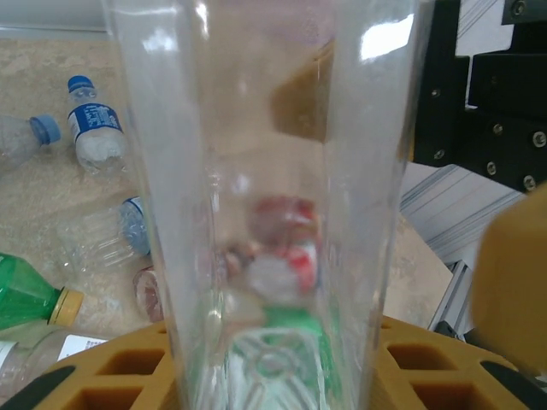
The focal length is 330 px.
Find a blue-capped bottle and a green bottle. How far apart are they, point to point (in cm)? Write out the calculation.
Blue-capped bottle: at (94, 123), depth ≈ 37.9 cm
Green bottle: at (29, 299), depth ≈ 26.4 cm
Difference across the image ≈ 16.9 cm
Depth difference = 37.9 − 26.4 = 11.5 cm
Total distance = √(difference across the image² + depth difference²) = √(16.9² + 11.5²) = 20.4 cm
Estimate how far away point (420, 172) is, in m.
0.73
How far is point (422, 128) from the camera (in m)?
0.14
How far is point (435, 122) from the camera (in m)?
0.14
